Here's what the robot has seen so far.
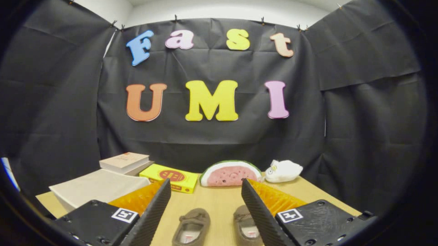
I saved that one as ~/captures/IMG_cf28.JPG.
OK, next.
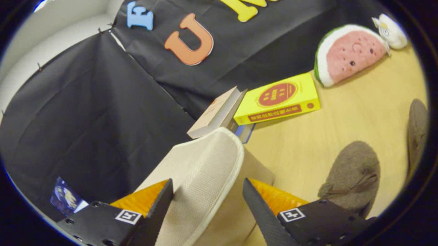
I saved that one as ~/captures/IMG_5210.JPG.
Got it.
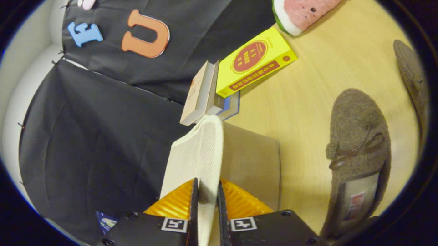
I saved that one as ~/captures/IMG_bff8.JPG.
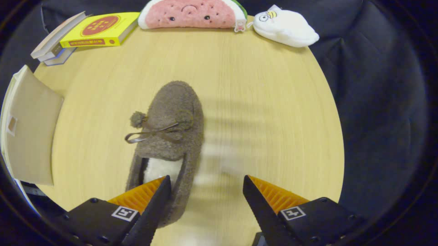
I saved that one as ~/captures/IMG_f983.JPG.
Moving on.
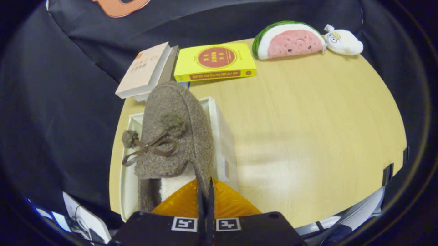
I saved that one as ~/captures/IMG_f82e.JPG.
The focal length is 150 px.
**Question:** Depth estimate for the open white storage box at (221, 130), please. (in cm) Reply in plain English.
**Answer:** The z-distance from the camera to the open white storage box at (221, 130) is 23.2 centimetres.

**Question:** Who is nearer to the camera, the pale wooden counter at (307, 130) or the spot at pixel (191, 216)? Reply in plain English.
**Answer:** Of the pale wooden counter at (307, 130) and the spot at pixel (191, 216), the shallower in depth is the spot at pixel (191, 216).

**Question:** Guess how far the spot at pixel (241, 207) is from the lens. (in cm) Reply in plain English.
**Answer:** The camera is separated from the spot at pixel (241, 207) by 9.1 centimetres.

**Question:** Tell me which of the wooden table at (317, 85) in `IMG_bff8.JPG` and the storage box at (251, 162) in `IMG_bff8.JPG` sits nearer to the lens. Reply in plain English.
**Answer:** Depth-wise, of the wooden table at (317, 85) in `IMG_bff8.JPG` and the storage box at (251, 162) in `IMG_bff8.JPG`, the nearer is the storage box.

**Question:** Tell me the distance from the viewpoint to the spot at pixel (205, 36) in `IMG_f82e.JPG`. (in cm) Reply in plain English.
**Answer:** Seen from the camera, the spot at pixel (205, 36) in `IMG_f82e.JPG` lies at a depth of 61.0 centimetres.

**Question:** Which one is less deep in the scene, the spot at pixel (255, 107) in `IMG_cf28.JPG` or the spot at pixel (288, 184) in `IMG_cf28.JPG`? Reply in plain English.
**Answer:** Looking at the spot at pixel (255, 107) in `IMG_cf28.JPG` and the spot at pixel (288, 184) in `IMG_cf28.JPG`, the camera sits closer to the spot at pixel (288, 184) in `IMG_cf28.JPG`.

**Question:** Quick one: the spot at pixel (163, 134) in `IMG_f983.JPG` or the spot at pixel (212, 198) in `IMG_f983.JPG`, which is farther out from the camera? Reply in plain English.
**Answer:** Of the spot at pixel (212, 198) in `IMG_f983.JPG` and the spot at pixel (163, 134) in `IMG_f983.JPG`, the more remote from the camera is the spot at pixel (212, 198) in `IMG_f983.JPG`.

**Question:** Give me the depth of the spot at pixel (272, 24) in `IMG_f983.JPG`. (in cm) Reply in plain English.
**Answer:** The distance between the camera and the spot at pixel (272, 24) in `IMG_f983.JPG` comes out to 28.4 centimetres.

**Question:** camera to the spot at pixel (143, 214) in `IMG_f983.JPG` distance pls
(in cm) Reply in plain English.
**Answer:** The camera is separated from the spot at pixel (143, 214) in `IMG_f983.JPG` by 6.7 centimetres.

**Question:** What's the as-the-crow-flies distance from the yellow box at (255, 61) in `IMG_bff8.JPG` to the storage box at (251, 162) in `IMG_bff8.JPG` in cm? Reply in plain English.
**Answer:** Taking depth into account, the yellow box at (255, 61) in `IMG_bff8.JPG` and the storage box at (251, 162) in `IMG_bff8.JPG` are 31.3 centimetres apart.

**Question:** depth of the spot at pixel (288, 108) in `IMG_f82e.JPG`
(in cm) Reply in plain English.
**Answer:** In camera coordinates, the spot at pixel (288, 108) in `IMG_f82e.JPG` has a depth of 36.7 centimetres.

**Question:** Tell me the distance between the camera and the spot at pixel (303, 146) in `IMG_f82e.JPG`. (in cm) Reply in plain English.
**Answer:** The range from the camera to the spot at pixel (303, 146) in `IMG_f82e.JPG` is 30.8 centimetres.

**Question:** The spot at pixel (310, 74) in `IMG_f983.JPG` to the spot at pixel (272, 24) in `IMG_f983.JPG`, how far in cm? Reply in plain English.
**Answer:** The 3D distance between the spot at pixel (310, 74) in `IMG_f983.JPG` and the spot at pixel (272, 24) in `IMG_f983.JPG` comes to 19.3 centimetres.

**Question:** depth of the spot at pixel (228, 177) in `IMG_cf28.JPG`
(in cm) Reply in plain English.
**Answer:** The distance from the camera to the spot at pixel (228, 177) in `IMG_cf28.JPG` is 63.1 centimetres.

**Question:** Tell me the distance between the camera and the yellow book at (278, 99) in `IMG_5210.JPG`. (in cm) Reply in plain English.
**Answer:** Seen from the camera, the yellow book at (278, 99) in `IMG_5210.JPG` lies at a depth of 40.4 centimetres.

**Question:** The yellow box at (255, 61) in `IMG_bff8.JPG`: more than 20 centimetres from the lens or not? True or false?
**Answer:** true

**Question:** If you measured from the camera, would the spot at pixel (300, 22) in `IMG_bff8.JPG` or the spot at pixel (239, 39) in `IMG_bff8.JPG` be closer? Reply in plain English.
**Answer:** The spot at pixel (300, 22) in `IMG_bff8.JPG` and the spot at pixel (239, 39) in `IMG_bff8.JPG` differ in depth, and the closer of them is the spot at pixel (300, 22) in `IMG_bff8.JPG`.

